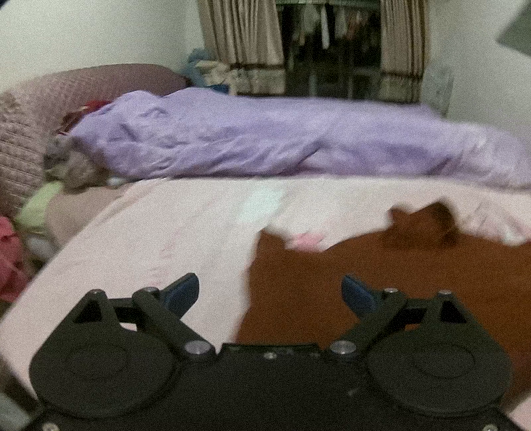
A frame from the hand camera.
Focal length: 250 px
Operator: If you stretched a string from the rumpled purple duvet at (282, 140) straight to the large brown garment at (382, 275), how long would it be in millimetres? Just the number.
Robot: 523
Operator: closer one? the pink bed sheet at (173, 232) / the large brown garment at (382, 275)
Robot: large brown garment
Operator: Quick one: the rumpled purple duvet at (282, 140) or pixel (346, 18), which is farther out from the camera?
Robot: pixel (346, 18)
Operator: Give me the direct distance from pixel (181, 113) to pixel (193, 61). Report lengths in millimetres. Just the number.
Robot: 1762
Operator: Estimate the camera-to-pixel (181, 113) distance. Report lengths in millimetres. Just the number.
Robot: 938
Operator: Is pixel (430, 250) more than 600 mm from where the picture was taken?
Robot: No
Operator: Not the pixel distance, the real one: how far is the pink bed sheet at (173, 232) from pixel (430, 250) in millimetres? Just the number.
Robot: 429
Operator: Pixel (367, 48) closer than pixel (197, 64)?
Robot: No
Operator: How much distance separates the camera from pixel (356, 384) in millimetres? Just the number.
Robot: 45
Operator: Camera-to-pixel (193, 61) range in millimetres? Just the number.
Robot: 2167
